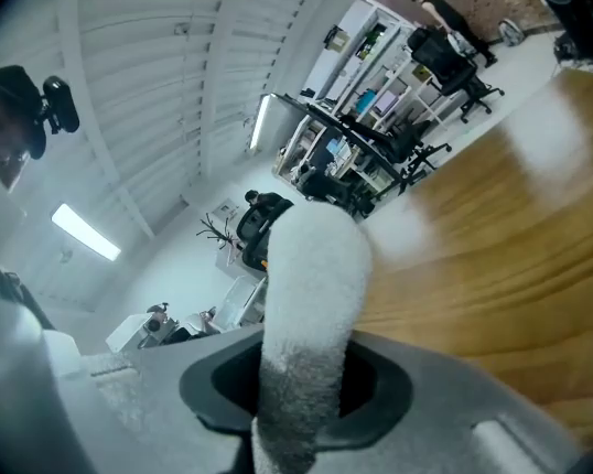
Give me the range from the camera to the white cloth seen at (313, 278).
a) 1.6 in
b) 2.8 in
b)
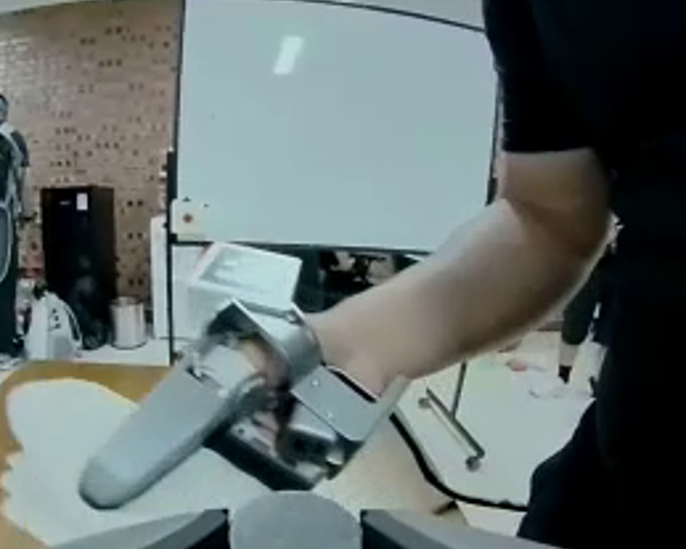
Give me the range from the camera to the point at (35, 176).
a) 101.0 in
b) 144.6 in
a)
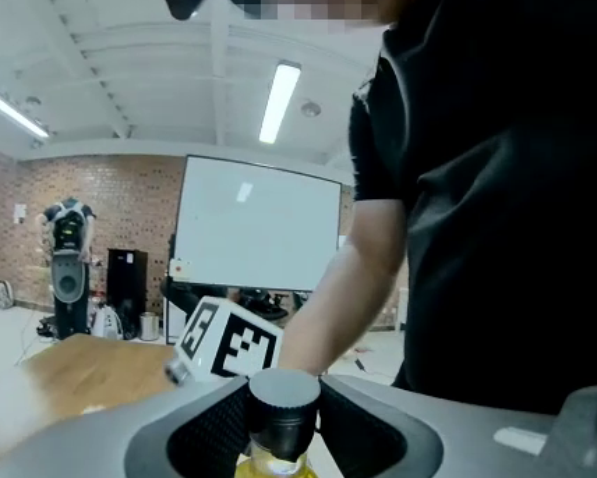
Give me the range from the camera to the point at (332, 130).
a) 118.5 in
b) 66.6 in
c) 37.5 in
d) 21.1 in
a)
